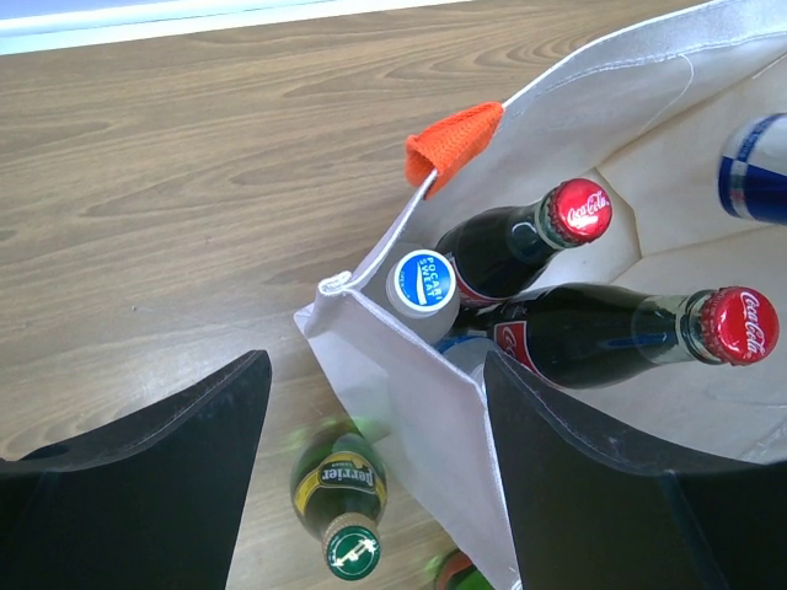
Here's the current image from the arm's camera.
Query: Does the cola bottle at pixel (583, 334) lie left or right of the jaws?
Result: right
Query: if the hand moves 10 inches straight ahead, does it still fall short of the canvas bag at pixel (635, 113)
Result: nope
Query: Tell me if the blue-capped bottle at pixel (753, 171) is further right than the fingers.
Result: yep
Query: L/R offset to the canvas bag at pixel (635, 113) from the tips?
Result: right by 6.1 inches
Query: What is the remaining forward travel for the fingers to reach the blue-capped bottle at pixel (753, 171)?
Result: roughly 4.4 inches
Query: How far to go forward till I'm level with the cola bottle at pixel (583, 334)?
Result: roughly 2.3 inches
